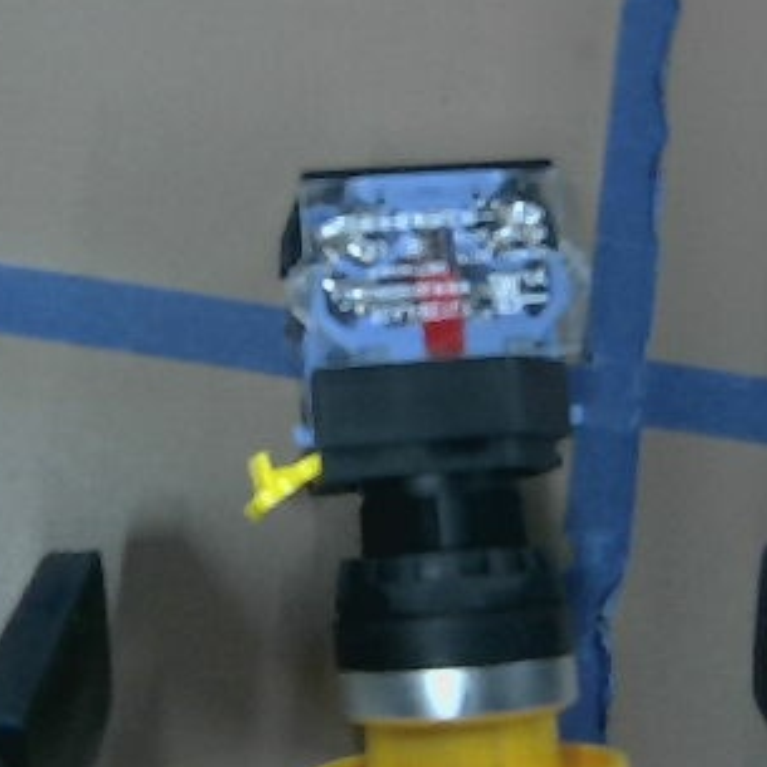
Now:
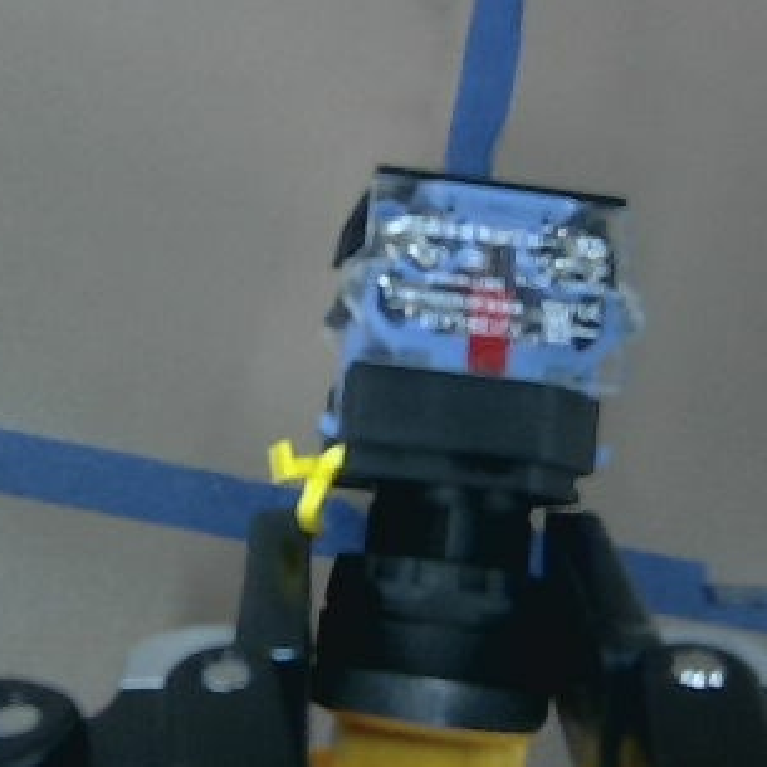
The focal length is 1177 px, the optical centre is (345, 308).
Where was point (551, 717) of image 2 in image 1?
on the gripper
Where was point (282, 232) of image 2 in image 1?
[455, 61]
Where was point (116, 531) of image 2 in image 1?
[297, 395]
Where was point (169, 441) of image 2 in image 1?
hidden
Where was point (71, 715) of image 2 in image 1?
on the gripper
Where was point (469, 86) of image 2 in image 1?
out of view
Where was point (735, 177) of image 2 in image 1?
out of view
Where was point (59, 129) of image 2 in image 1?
out of view
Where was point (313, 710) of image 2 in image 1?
on the gripper
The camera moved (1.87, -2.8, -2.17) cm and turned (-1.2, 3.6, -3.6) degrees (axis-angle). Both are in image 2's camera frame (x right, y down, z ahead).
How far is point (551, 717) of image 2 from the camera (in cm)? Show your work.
Same point in image 1: it moves with the camera, so can't triangulate
Depth: about 10.7 cm
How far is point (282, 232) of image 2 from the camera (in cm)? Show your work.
Same point in image 1: (455, 61)
Lens distortion: small
Without the rotation = (455, 61) rotated by (1.2, -3.6, 3.6) degrees = (397, 41)
Disparity in y = 41 - 232 = -191 px
Pixels from centre = 41 - 308 = -267 px
Depth = (focal length * move down - pixels from centre * move ahead) / disparity = (1177 * (-2.8) - (-267) * (-2.17)) / (-191) = (-3295.6 - 579.39) / (-191) = -3874.99 / (-191) = 20.3 cm
